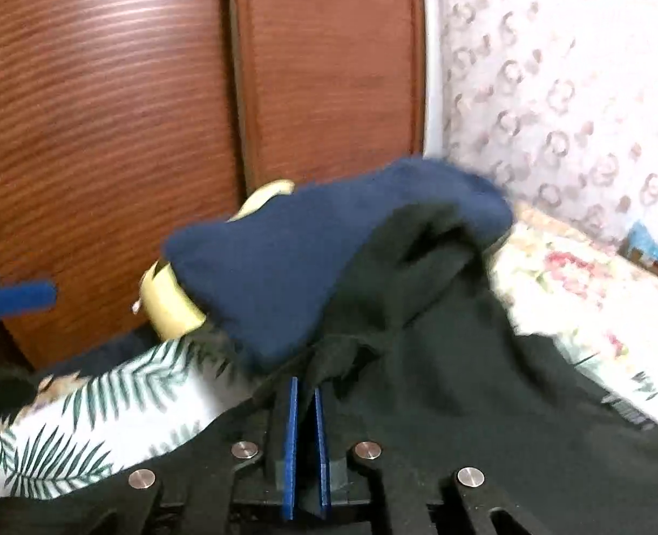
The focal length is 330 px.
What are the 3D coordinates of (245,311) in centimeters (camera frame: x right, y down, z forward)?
(-4.5, 2.3, 17.4)

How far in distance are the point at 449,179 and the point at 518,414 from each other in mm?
196

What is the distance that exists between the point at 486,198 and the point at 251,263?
19.5cm

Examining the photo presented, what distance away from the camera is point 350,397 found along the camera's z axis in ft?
0.48

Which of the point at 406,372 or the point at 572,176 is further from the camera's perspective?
the point at 572,176

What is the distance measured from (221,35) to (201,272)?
2.107ft

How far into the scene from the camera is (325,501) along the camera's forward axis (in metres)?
0.06

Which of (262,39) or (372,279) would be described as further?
(262,39)

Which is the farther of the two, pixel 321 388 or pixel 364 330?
pixel 364 330

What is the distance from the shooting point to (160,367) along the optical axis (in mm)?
223

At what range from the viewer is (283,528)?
123 mm

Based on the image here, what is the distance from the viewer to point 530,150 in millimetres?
1558

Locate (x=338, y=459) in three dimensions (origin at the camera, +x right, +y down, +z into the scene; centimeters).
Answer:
(0.3, 4.7, 7.2)

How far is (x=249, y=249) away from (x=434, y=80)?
6.757ft

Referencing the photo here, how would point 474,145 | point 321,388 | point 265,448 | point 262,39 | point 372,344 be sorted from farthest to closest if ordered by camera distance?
point 474,145 → point 262,39 → point 372,344 → point 321,388 → point 265,448

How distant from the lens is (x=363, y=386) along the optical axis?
0.15 m

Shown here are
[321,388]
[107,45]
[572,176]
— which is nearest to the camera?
[321,388]

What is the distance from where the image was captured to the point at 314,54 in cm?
71.4

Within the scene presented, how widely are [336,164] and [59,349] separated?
86.3cm

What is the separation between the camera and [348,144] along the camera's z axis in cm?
91.2

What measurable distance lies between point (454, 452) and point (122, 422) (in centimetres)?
21.0

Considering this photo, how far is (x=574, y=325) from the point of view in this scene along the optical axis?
0.62 m

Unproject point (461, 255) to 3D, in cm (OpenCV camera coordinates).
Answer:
(7.4, -0.8, 17.8)
